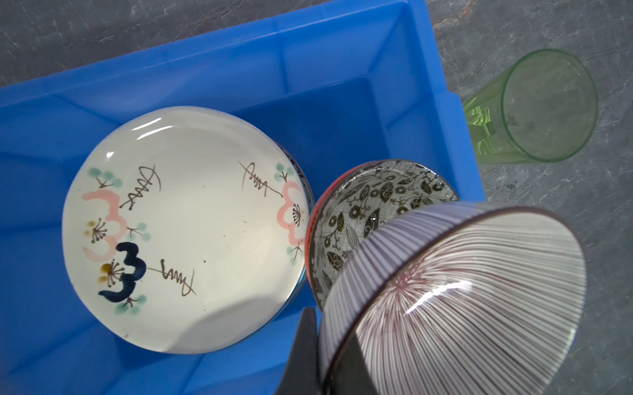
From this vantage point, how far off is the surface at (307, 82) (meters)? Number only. 0.227
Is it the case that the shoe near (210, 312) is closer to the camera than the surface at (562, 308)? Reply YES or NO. Shoe not visible.
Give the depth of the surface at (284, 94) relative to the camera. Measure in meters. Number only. 0.237
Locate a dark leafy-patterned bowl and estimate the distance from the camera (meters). (360, 208), 0.185 metres
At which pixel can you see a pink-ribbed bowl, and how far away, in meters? (455, 308), 0.125 metres
